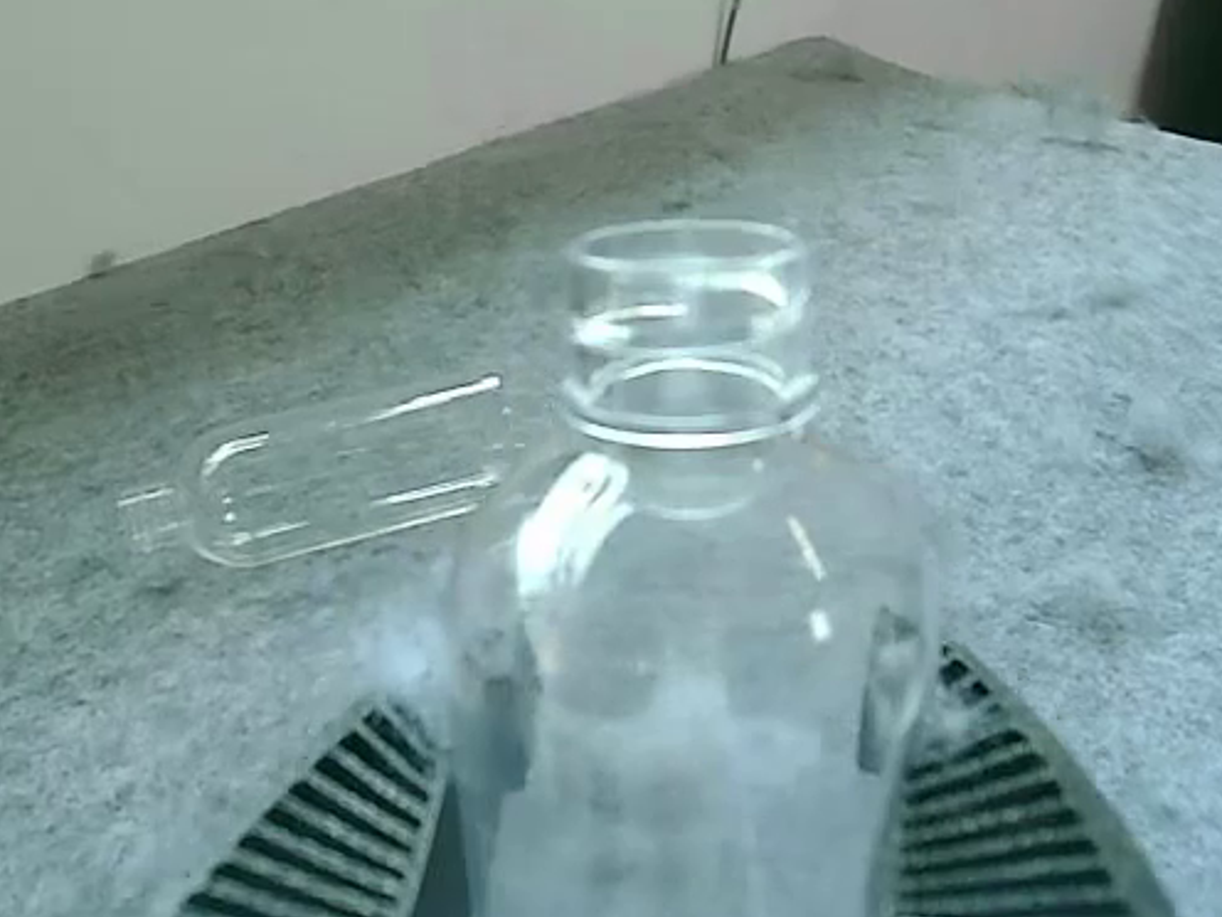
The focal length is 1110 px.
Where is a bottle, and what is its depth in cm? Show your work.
Position in the image: (346, 472)
Opposite edges: (126, 524), (523, 427)
Span in the image = √((523 − 126)² + (524 − 427)²) = 409 px
True span ≈ 12.8 cm
Distance from the camera = focal length × true span / span in the image = 1110 × 12.8 / 409 = 34.7 cm
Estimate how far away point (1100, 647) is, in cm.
29.0
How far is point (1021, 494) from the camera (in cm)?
34.2
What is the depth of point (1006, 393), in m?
0.39
